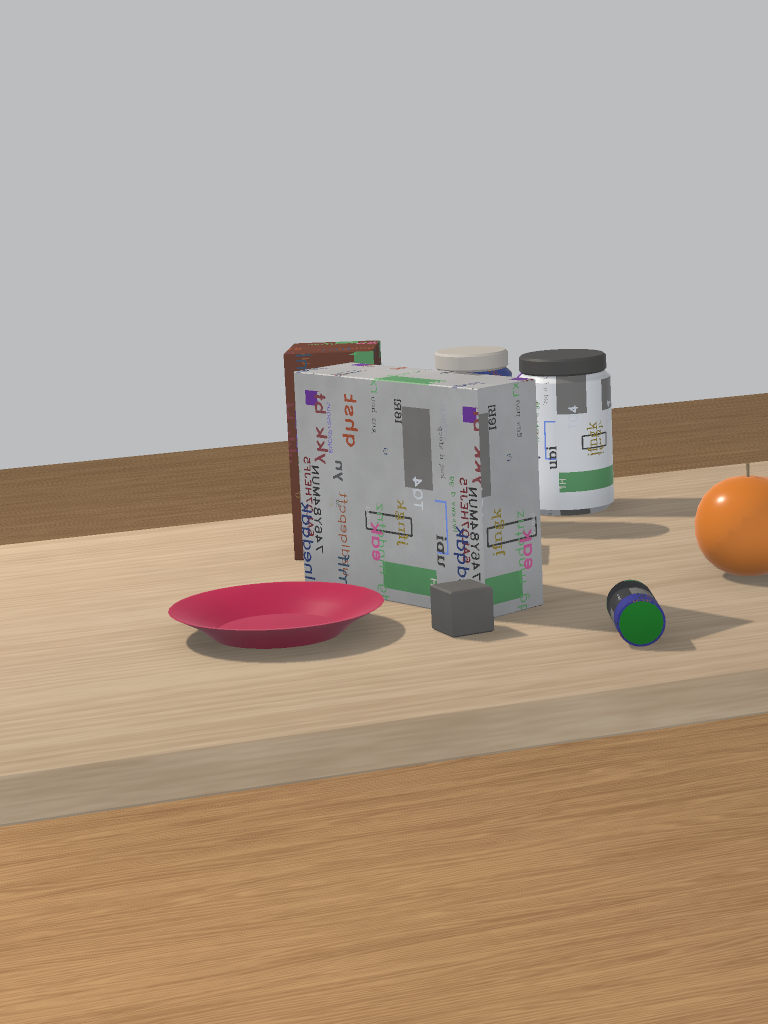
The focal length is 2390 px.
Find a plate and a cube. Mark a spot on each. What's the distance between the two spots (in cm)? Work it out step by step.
Plate: at (276, 612), depth: about 173.7 cm
Cube: at (462, 608), depth: about 165.4 cm
Difference across the image: about 13.2 cm
Depth difference = 173.7 - 165.4 = 8.3 cm
Total distance = sqrt(difference across the image^2 + depth difference^2) = sqrt(13.2^2 + 8.3^2) = 15.6 cm
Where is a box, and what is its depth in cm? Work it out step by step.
Pixel: (420, 481)
Edges: (414, 368), (422, 607)
Span in pixels = sqrt((422 - 414)^2 + (607 - 368)^2) = 239 px
True span: about 17.7 cm
Depth = focal length * true span / span in pixels = 2390 * 17.7 / 239 = 177.0 cm
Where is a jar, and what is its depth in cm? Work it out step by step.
Pixel: (572, 429)
Edges: (562, 349), (572, 514)
Span in pixels = sqrt((572 - 562)^2 + (514 - 349)^2) = 165 px
True span: about 14.6 cm
Depth = focal length * true span / span in pixels = 2390 * 14.6 / 165 = 211.5 cm
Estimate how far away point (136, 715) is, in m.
1.494
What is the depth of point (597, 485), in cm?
207.1
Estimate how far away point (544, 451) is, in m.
2.063
